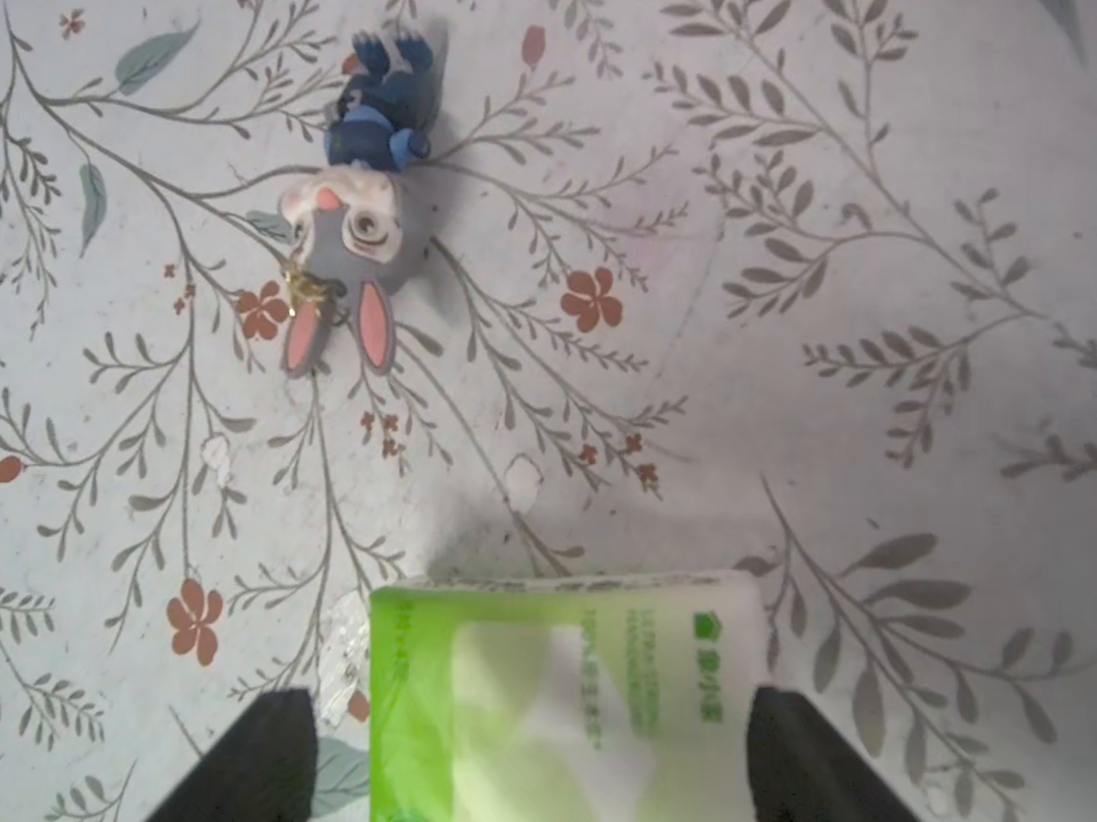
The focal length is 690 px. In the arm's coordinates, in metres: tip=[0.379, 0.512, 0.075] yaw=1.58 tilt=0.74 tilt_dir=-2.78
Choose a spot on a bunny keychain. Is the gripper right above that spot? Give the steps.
Bunny keychain: pixel (352, 213)
Spot straight below the gripper: (571, 697)
Gap right in the image ~ -0.047 m
Gap up in the image ~ 0.086 m
Image right, in the arm's axes = (cos(yaw), sin(yaw)) = (cos(1.58), sin(1.58)) = (-0.009, 1.000)
Image up, in the arm's axes = (-sin(yaw), cos(yaw)) = (-1.000, -0.009)
Move = gap right * image right + gap up * image up = -0.047 * (-0.009, 1.000) + 0.086 * (-1.000, -0.009) = (-0.086, -0.048) m
Target = tip + move = (0.379, 0.512) + (-0.086, -0.048) = (0.293, 0.464) m
Distance to move = sqrt((-0.086)**2 + (-0.048)**2) = 0.098 m
Lined up (within 0.02 m)? 0.098 >= 0.02, so no
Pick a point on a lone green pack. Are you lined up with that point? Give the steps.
Lone green pack: pixel (566, 753)
Spot straight below the gripper: (571, 697)
Gap right in the image ~ -0.001 m
Gap up in the image ~ -0.008 m
Image right, in the arm's axes = (cos(yaw), sin(yaw)) = (cos(1.58), sin(1.58)) = (-0.009, 1.000)
Image up, in the arm's axes = (-sin(yaw), cos(yaw)) = (-1.000, -0.009)
Move = gap right * image right + gap up * image up = -0.001 * (-0.009, 1.000) + (-0.008) * (-1.000, -0.009) = (0.008, -0.001) m
Target = tip + move = (0.379, 0.512) + (0.008, -0.001) = (0.387, 0.511) m
Distance to move = sqrt(0.008**2 + (-0.001)**2) = 0.008 m
Lined up (within 0.02 m)? 0.008 < 0.02, so yes
